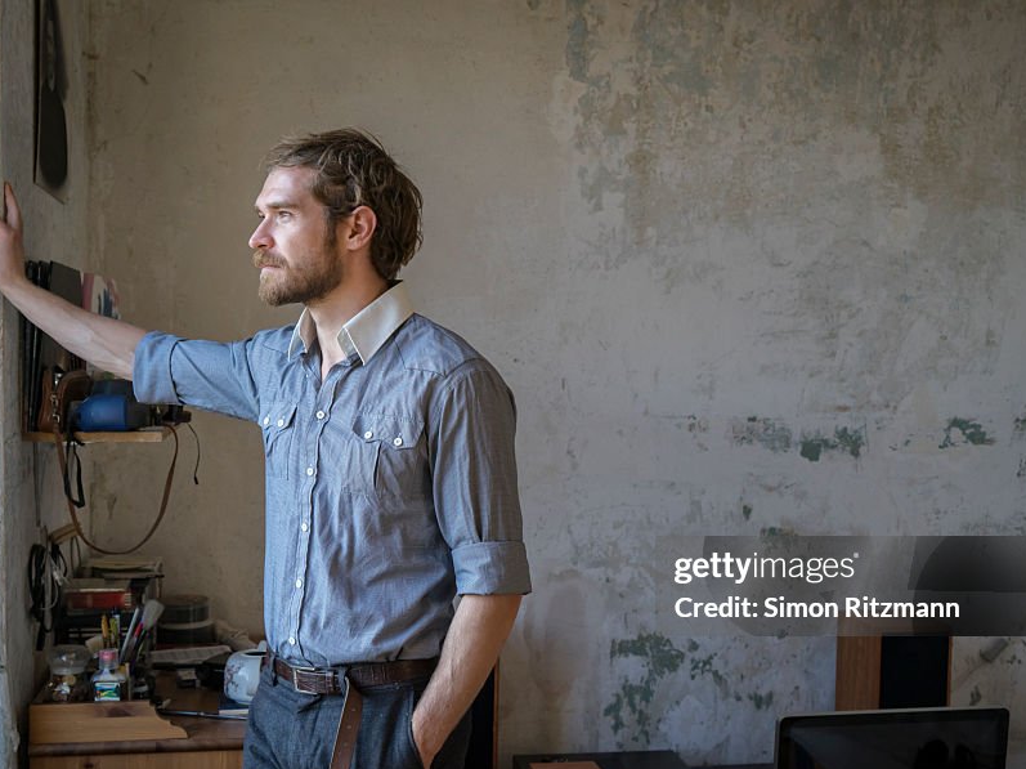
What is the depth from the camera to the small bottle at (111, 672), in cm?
245.9
